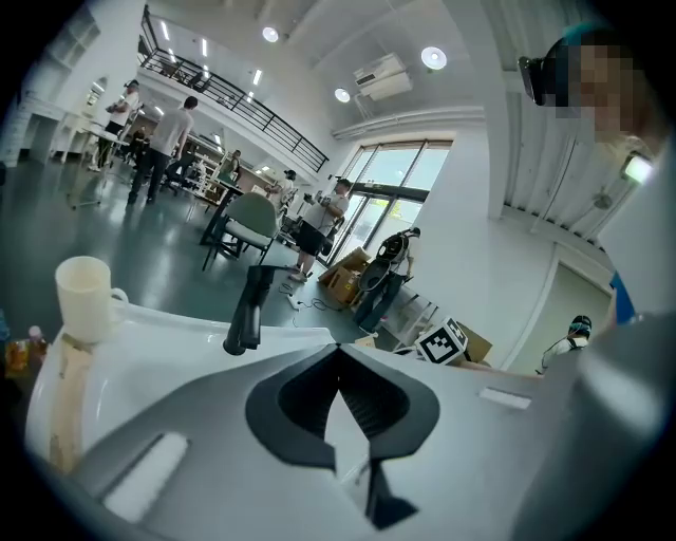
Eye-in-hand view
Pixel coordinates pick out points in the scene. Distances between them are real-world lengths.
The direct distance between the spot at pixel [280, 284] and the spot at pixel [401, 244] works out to 1.56 m.
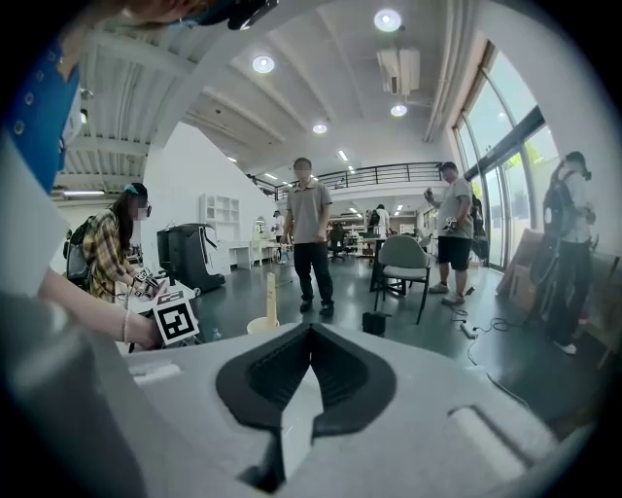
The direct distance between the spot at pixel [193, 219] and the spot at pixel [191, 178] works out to 0.92 m.
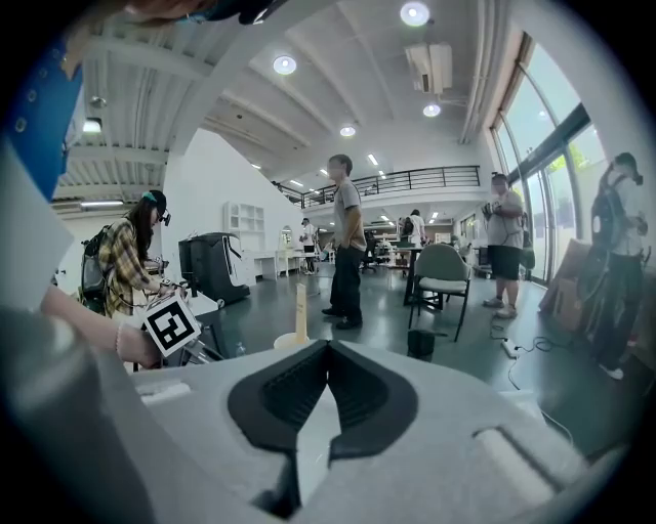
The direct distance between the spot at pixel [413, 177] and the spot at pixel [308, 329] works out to 6.26 m.
